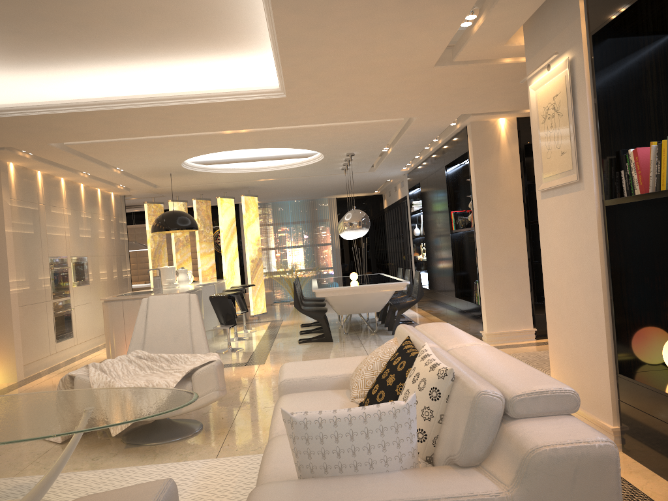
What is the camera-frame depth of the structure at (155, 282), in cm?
768.9
